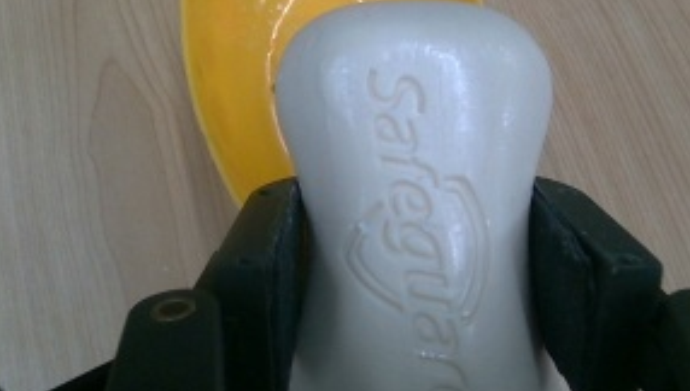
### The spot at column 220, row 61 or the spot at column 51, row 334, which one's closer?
The spot at column 220, row 61

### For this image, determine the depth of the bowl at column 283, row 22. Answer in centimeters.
15.5 centimetres

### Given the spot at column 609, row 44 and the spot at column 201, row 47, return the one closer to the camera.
The spot at column 201, row 47

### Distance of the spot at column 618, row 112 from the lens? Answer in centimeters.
18.5 centimetres

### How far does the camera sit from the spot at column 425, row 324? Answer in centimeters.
7.1 centimetres

